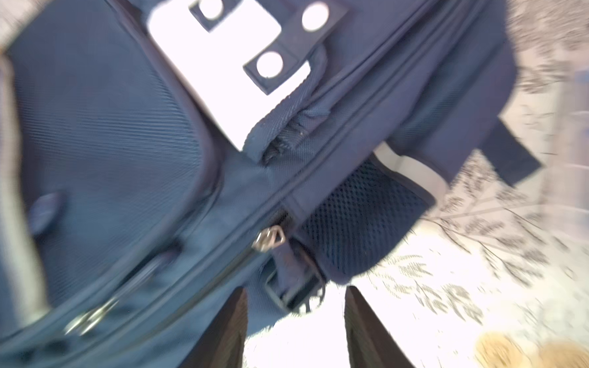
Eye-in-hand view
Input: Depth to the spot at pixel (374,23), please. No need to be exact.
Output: 11 centimeters
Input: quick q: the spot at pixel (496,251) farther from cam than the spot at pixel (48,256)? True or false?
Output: true
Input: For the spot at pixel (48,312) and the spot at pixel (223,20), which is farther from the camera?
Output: the spot at pixel (223,20)
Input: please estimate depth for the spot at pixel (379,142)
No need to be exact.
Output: 12 centimeters
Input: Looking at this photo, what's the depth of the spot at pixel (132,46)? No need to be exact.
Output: 14 centimeters
